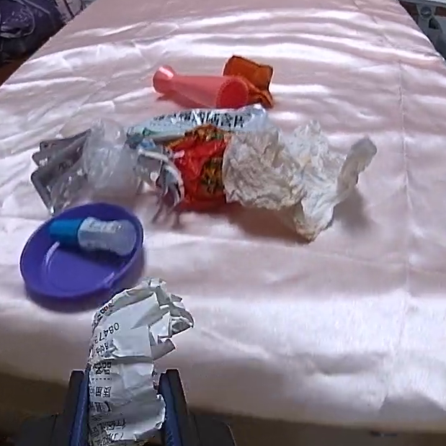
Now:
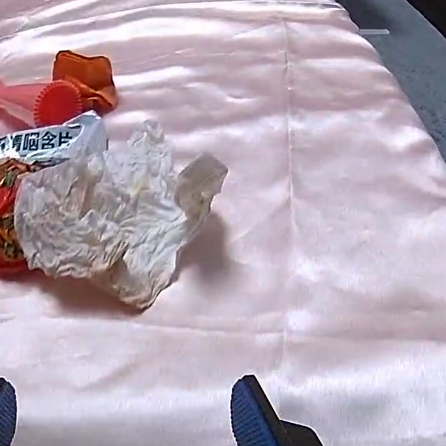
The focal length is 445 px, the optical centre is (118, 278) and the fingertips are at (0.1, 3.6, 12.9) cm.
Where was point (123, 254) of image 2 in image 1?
[301, 199]
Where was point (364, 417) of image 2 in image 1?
out of view
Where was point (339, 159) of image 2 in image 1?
[438, 167]
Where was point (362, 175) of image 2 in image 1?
out of view
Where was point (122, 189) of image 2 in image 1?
[294, 159]
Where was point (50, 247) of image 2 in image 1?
[250, 185]
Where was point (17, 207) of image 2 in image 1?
[226, 154]
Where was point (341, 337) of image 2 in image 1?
[442, 272]
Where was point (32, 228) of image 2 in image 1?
[237, 170]
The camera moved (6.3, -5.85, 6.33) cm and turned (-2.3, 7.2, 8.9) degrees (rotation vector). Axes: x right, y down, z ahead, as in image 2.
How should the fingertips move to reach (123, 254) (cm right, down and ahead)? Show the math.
Same point in image 1: (301, 199)
Lens distortion: too large to triangulate
Estimated depth ≈ 18.0 cm
Right of the camera = (x − centre x) × depth / focal length = (123 − 118) × 18.0 / 445 = 0.2 cm
Down from the camera = (y − centre y) × depth / focal length = (254 − 278) × 18.0 / 445 = -1.0 cm
Offset = (right, down, depth) − fingertips = (0.2, -1.0, 18.0) − (0.1, 3.6, 12.9) = (0.1, -4.6, 5.1) cm
Is that point where the fingertips would close? no
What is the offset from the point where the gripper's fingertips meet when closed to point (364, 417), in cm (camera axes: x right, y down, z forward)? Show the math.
Same point in image 1: out of view, so can't triangulate
Estimated depth ≈ 13.2 cm
Right of the camera ≈ 8.6 cm
Down from the camera ≈ 4.8 cm
Offset = (right, down, depth) − fingertips = (8.6, 4.8, 13.2) − (0.1, 3.6, 12.9) = (8.5, 1.2, 0.3) cm
Is that point where the fingertips would close? no
